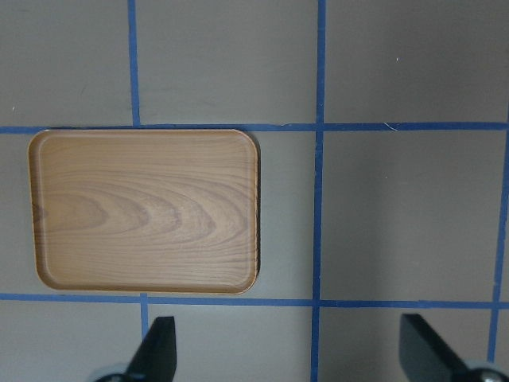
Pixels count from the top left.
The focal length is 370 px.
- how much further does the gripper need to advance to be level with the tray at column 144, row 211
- Approx. 13.7 inches.
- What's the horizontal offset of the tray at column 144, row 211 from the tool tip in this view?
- 6.7 inches to the left to line up with the tray at column 144, row 211.
